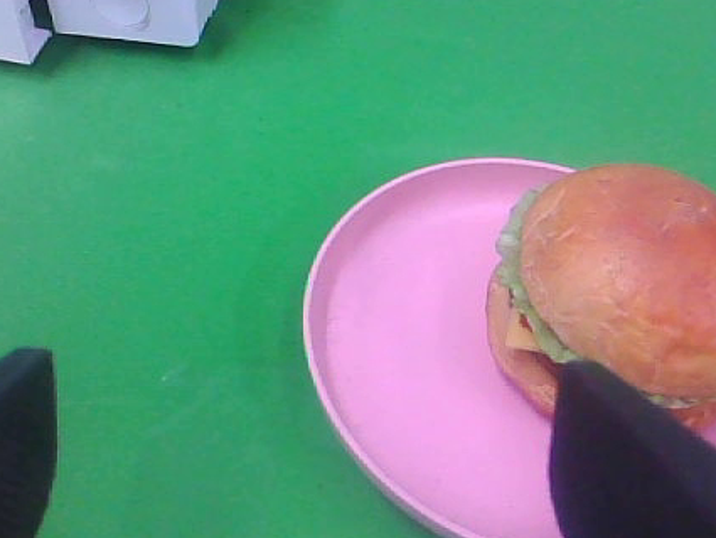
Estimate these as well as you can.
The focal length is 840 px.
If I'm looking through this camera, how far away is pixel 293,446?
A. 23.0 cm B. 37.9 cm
B.
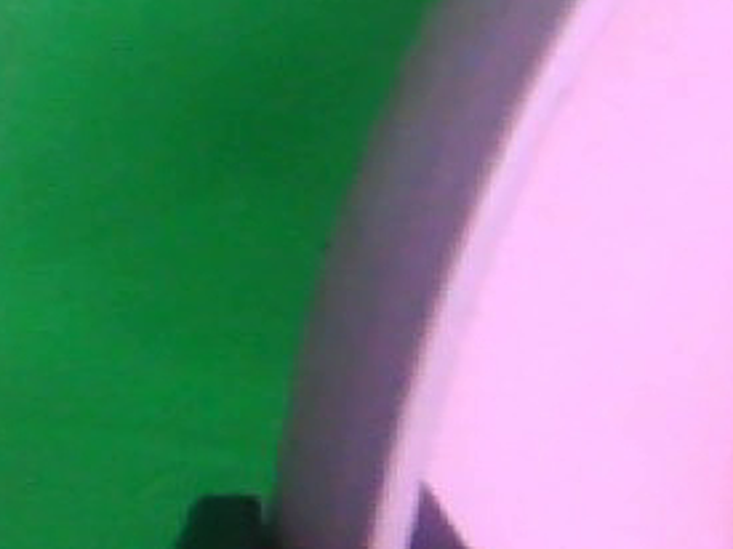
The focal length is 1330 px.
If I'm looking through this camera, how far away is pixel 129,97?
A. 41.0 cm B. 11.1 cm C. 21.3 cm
C.
